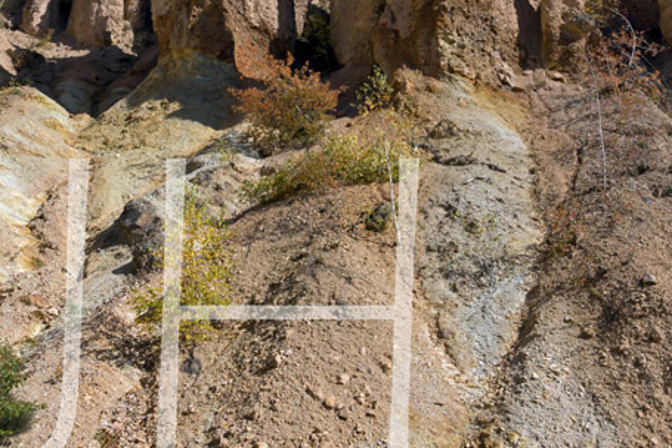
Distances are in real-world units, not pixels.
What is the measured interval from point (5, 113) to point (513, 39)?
13.3 metres

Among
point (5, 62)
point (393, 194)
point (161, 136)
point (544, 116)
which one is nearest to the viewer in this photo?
point (393, 194)

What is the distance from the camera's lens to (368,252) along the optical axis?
12945 mm

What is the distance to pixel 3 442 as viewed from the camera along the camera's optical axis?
10.2 metres

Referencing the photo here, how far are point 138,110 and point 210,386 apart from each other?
12875 millimetres

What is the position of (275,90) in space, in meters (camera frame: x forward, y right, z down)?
(18.79, -1.48, -3.32)

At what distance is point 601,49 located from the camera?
18.7m

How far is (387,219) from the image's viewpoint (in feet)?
44.7

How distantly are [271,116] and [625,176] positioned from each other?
28.3ft

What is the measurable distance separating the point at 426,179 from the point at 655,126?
510cm

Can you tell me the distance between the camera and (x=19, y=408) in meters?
10.2

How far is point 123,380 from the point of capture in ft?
37.3

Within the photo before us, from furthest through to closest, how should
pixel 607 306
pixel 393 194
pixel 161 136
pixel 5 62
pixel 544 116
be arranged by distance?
pixel 5 62, pixel 161 136, pixel 544 116, pixel 393 194, pixel 607 306

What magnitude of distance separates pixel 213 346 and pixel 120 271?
343cm

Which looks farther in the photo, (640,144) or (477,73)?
(477,73)

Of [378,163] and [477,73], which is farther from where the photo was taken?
[477,73]

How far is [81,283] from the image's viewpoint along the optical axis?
14.5 metres

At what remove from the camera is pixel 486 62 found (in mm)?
18130

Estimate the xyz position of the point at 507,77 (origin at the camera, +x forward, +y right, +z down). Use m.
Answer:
(18.20, 4.26, -3.64)

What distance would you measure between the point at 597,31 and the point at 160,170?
462 inches

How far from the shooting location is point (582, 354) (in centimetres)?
1039

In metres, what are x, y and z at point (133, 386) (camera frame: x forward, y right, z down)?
(11.35, -2.79, 2.23)
